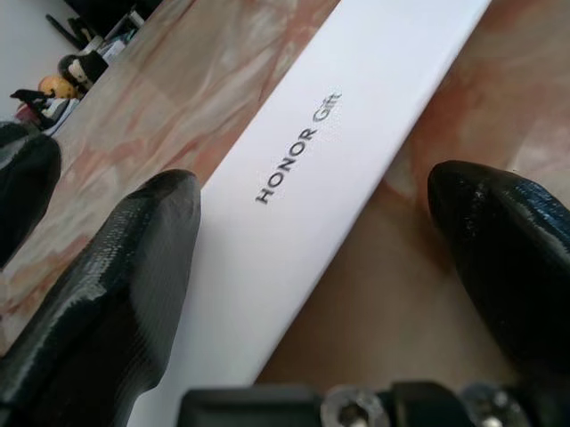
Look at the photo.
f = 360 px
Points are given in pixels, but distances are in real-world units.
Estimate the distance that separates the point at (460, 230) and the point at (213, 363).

The distance is about 6.3 cm.

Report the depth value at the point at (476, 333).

7.8 cm from the camera.

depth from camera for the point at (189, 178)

Approximately 9.1 cm.

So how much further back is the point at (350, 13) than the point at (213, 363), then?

The point at (350, 13) sits 5.1 cm further back.

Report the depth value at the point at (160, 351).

The point at (160, 351) sits about 6.6 cm away.

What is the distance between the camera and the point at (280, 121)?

I'd estimate 12.1 cm.

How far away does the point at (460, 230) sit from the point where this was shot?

About 7.7 cm.

